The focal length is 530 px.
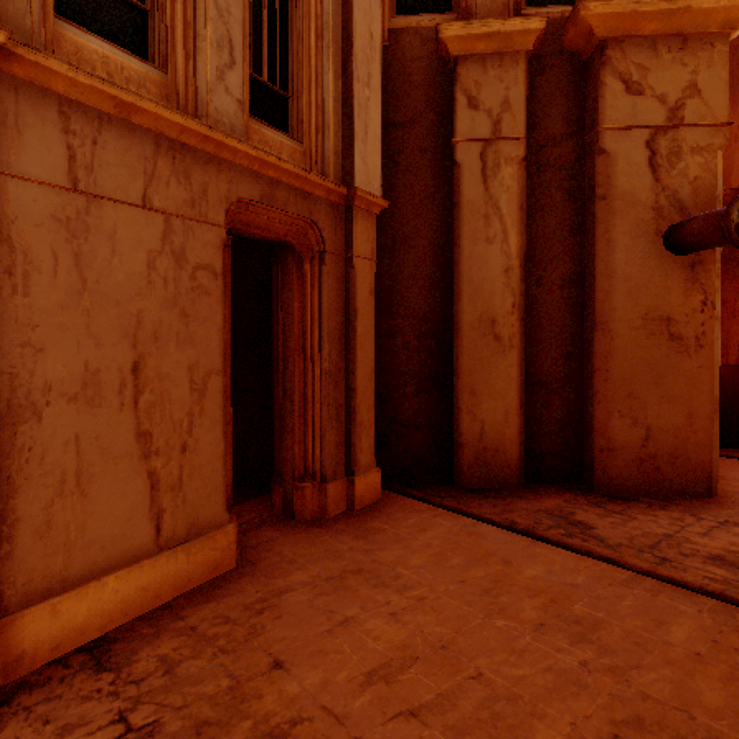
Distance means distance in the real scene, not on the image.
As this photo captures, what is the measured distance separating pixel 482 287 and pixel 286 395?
147 inches

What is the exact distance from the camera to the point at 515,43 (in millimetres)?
8324

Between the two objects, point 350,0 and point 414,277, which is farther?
point 414,277

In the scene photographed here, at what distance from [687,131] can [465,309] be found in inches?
169

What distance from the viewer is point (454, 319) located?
8.88 m

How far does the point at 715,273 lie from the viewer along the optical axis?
8137 mm

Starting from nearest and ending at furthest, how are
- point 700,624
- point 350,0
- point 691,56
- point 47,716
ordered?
point 47,716, point 700,624, point 350,0, point 691,56

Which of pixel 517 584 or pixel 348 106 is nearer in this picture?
pixel 517 584

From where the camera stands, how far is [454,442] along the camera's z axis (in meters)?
9.00

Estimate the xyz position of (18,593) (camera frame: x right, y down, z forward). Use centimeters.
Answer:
(-262, 166, 400)

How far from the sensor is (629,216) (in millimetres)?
8182

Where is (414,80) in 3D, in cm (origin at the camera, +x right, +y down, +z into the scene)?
(78, -501, 895)

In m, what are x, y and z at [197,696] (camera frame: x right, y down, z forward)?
(-1.21, 2.28, 3.77)

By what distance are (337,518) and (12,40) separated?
6.15 meters

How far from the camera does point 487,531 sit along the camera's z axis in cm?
690

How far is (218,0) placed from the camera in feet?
17.8

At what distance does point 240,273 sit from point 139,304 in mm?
3551

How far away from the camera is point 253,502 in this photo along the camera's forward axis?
7635mm

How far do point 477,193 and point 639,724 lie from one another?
24.0ft

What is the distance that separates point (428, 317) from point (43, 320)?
624 centimetres

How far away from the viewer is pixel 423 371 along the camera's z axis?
364 inches

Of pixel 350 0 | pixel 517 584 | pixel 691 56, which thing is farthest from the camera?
pixel 691 56

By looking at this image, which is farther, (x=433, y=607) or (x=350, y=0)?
(x=350, y=0)
